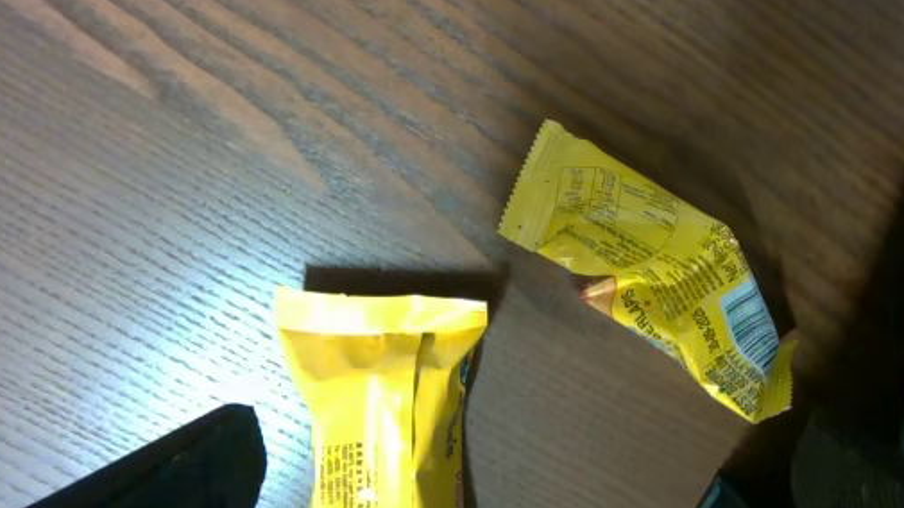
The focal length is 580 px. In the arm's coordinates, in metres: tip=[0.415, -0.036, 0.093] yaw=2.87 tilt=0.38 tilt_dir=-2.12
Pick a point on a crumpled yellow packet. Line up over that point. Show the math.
Crumpled yellow packet: at (645, 269)
Where the gripper would land: (490, 316)
Offset right in the picture ≈ 0.045 m
Offset up in the picture ≈ 0.016 m
Picture right, in the arm's axes = (cos(yaw), sin(yaw)) = (cos(2.87), sin(2.87)) = (-0.963, 0.268)
Picture up, in the arm's axes = (-sin(yaw), cos(yaw)) = (-0.268, -0.963)
Move = offset right × picture right + offset up × picture up = 0.045 × (-0.963, 0.268) + 0.016 × (-0.268, -0.963) = (-0.048, -0.003) m
New position = tip + move = (0.415, -0.036) + (-0.048, -0.003) = (0.367, -0.039) m
Length of the move = √((-0.048)² + (-0.003)²) = 0.048 m
Already lined up (within 0.02 m)? 0.048 ≥ 0.02, so no
